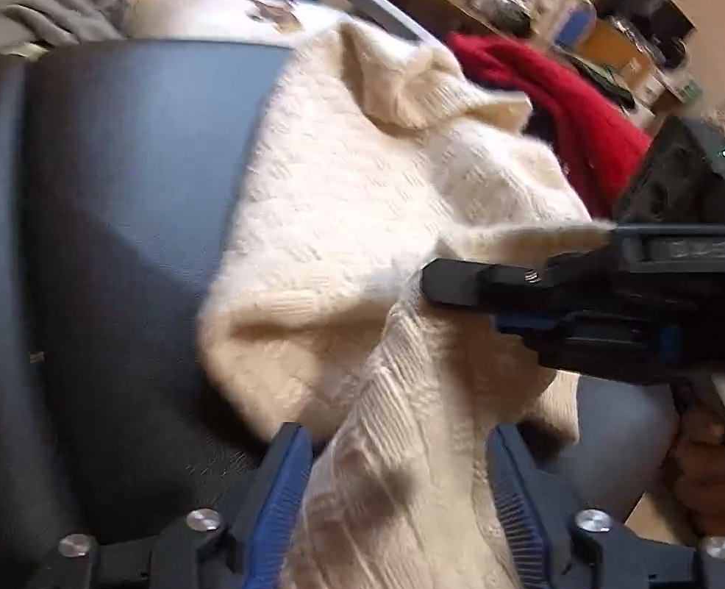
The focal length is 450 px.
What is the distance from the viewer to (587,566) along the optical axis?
6.4 centimetres

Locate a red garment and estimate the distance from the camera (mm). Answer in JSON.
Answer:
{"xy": [554, 93], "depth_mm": 461}

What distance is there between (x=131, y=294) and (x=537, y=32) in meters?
1.660

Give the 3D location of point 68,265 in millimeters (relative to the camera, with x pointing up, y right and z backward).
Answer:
(17, -161, -210)

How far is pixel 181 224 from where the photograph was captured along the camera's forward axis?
0.260 meters

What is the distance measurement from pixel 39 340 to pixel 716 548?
26.0cm

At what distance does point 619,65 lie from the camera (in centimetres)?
173.1

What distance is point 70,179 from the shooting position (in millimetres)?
243

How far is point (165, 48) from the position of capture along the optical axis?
1.241 feet

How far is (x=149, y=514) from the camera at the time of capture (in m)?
0.159

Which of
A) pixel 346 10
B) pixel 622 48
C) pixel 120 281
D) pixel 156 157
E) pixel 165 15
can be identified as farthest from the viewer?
pixel 622 48

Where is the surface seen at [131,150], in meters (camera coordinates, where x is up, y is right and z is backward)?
(0.102, -0.164, -0.279)

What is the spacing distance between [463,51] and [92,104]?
1.545 ft

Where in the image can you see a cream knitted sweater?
[377,210]

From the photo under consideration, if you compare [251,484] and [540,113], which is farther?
[540,113]

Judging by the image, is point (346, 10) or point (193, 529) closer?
point (193, 529)

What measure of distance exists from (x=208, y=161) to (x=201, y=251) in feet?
0.282

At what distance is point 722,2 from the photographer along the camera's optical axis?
172.9 cm

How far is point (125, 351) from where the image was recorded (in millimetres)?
198
